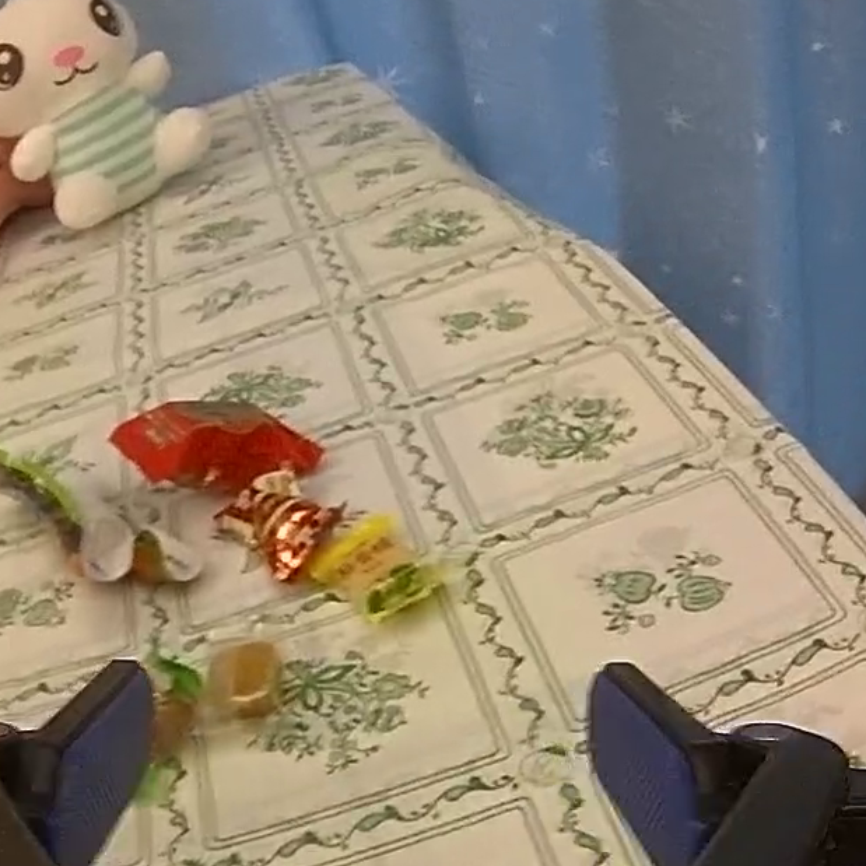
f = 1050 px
Operator: How far off is the white bunny plush located at (51,73) from whoever took this picture? Use a full sentence.
Robot: The distance between the lens and the white bunny plush located at (51,73) is 59.1 cm.
Operator: Width across the red sweet located at (190,439), please. Use a full sentence.
Robot: The breadth of the red sweet located at (190,439) is about 3.1 cm.
Operator: Estimate, in the real 3D scene, the distance from the red sweet located at (190,439) to the white bunny plush located at (51,73). Use a full sentence.
Robot: The Euclidean distance from the red sweet located at (190,439) to the white bunny plush located at (51,73) measures 34.5 cm.
Operator: what length is the red sweet located at (190,439)
Use a full sentence.
Robot: The true length of the red sweet located at (190,439), not its pixel size, is 7.7 cm.
